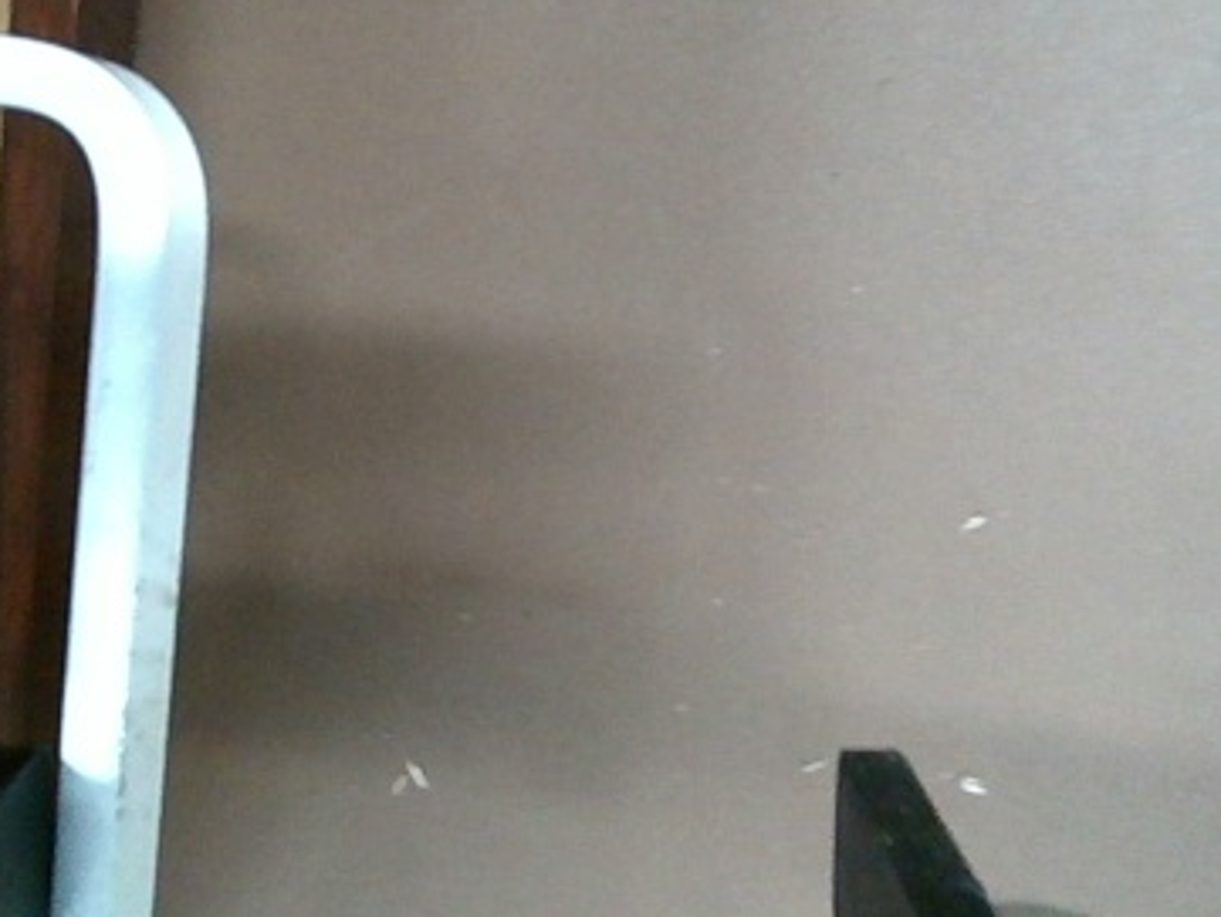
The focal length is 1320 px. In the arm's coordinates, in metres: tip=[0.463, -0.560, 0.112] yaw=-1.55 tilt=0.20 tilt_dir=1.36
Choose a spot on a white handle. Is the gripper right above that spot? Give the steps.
White handle: pixel (150, 181)
Spot straight below the gripper: (597, 584)
Gap right in the picture ≈ -0.020 m
Gap up in the picture ≈ 0.078 m
Picture right, in the arm's axes = (cos(yaw), sin(yaw)) = (cos(-1.55), sin(-1.55)) = (0.021, -1.000)
Picture up, in the arm's axes = (-sin(yaw), cos(yaw)) = (1.000, 0.021)
Move = gap right · picture right + gap up · picture up = -0.020 · (0.021, -1.000) + 0.078 · (1.000, 0.021) = (0.078, 0.022) m
New position = tip + move = (0.463, -0.560) + (0.078, 0.022) = (0.541, -0.538) m
Length of the move = √(0.078² + 0.022²) = 0.081 m
Lined up (within 0.02 m)? 0.081 ≥ 0.02, so no
